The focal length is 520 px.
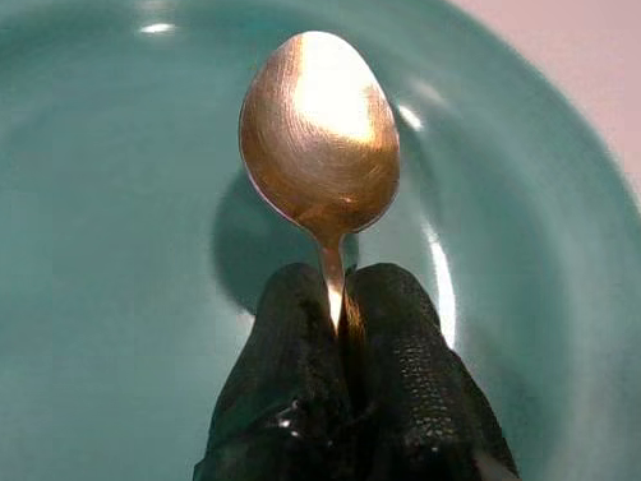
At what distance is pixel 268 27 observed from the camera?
0.494 ft

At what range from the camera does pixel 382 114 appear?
0.396ft

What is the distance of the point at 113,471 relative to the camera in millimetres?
98

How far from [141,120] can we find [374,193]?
0.068 metres

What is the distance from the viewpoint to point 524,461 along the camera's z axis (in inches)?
4.14

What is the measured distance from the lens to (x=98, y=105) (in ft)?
0.450

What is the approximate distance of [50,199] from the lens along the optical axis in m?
0.124

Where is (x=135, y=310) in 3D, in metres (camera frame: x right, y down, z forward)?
(-0.042, 0.016, 0.115)

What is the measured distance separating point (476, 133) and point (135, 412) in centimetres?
11.1

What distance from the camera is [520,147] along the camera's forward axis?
14.2 cm

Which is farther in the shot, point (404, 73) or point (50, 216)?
point (404, 73)

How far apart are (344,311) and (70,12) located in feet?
0.361

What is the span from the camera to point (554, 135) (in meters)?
0.142

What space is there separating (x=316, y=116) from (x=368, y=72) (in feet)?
0.059

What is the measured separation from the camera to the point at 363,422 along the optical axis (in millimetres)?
66

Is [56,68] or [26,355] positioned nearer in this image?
[26,355]

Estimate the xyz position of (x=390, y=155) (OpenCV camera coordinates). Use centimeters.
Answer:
(1.5, -1.9, 11.9)

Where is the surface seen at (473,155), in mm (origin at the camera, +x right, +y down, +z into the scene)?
(41, -23, 144)

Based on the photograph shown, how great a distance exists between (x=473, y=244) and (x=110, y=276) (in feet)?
0.293

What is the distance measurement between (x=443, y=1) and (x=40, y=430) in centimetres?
15.5
